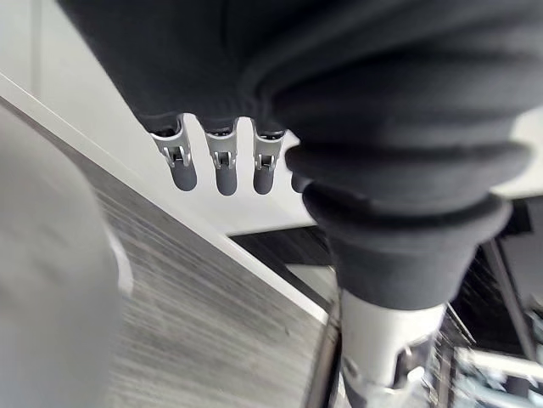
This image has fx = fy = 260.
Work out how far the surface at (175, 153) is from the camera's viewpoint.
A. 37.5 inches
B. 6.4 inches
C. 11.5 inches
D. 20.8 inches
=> B. 6.4 inches
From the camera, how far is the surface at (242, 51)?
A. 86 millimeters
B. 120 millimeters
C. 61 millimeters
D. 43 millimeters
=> C. 61 millimeters
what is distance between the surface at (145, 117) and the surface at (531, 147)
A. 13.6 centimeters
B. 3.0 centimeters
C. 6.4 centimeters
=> A. 13.6 centimeters
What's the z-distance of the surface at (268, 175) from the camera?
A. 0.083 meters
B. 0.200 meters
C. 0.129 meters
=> B. 0.200 meters
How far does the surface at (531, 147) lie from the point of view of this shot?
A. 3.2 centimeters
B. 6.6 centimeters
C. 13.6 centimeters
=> B. 6.6 centimeters
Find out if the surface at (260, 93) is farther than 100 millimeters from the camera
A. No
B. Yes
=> A. No
